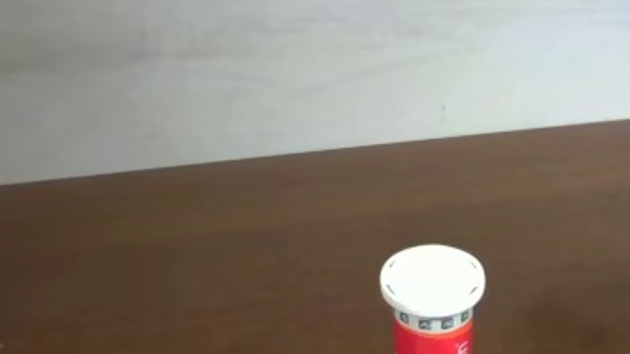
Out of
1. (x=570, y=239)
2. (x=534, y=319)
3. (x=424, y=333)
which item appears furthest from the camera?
(x=570, y=239)

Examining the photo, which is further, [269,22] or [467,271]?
[269,22]

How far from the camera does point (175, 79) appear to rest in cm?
60.2

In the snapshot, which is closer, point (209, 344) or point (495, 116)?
point (209, 344)

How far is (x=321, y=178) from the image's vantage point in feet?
1.89

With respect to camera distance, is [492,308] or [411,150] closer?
[492,308]

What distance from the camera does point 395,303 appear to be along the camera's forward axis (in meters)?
0.18

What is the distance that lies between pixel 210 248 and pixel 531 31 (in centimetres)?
38.2

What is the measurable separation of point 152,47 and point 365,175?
24.2cm

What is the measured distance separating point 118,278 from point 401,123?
0.33 m

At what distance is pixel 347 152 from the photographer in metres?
0.62

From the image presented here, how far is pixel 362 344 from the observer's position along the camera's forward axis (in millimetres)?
356

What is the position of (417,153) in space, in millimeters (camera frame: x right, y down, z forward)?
(108, -24, 604)

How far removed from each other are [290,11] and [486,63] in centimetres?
20.5

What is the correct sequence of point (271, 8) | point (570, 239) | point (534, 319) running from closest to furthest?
point (534, 319)
point (570, 239)
point (271, 8)

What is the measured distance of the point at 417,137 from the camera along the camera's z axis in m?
0.63

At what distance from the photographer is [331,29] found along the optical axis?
583 millimetres

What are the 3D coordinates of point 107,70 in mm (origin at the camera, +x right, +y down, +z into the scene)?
(-203, -104, 596)

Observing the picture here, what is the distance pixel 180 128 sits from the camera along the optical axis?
2.050ft

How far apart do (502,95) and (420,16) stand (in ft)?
0.40

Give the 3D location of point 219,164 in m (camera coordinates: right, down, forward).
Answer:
(-0.101, -0.012, 0.637)

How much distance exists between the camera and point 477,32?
58.5 centimetres

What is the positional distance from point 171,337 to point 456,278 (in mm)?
259
